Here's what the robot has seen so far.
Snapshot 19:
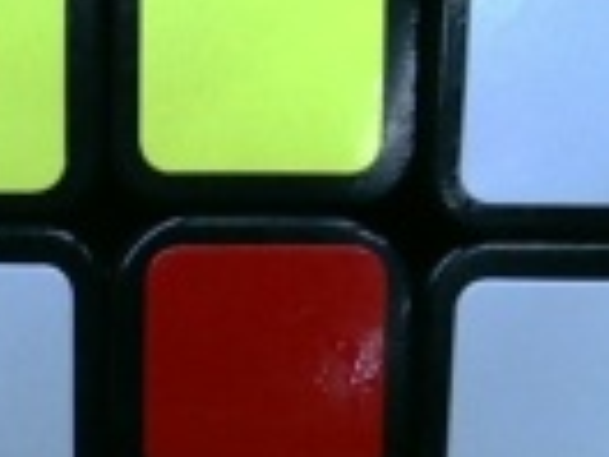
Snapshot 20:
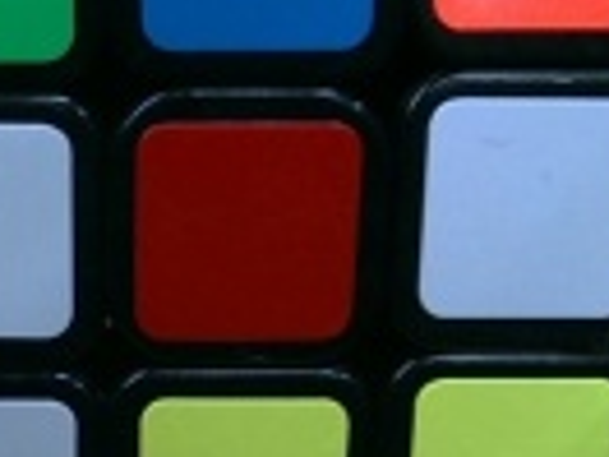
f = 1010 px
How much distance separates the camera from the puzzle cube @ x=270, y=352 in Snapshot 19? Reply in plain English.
Estimated at 6.8 cm.
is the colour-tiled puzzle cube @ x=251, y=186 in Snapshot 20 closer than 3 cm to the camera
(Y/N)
N.
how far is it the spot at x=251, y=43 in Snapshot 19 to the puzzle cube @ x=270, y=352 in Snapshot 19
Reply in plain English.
That's roughly 2.0 cm.
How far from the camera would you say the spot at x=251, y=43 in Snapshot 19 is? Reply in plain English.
I'd estimate 6.6 cm.
